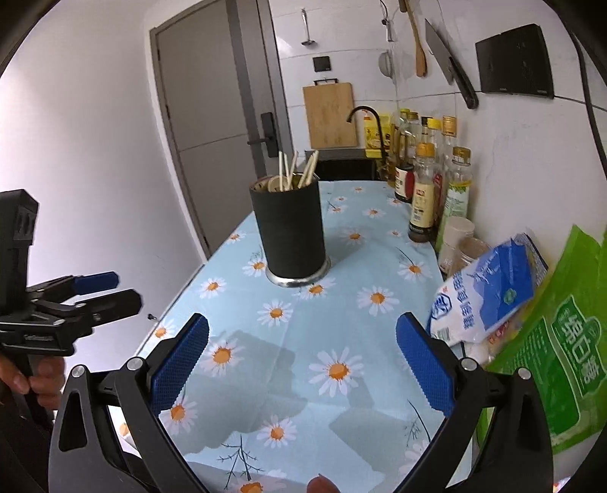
Q: So how far away from us is pixel (x=270, y=250) in this picture?
(1) 0.053 meters (2) 0.101 meters (3) 0.375 meters (4) 0.195 meters
A: (3) 0.375 meters
Q: For pixel (x=163, y=398) and pixel (x=233, y=116), which is farther from the camera?
(1) pixel (x=233, y=116) (2) pixel (x=163, y=398)
A: (1) pixel (x=233, y=116)
Q: Where along the depth axis is pixel (x=170, y=113), counting from the camera?
(1) 2.380 meters (2) 4.531 meters (3) 1.250 meters (4) 0.657 meters
A: (3) 1.250 meters
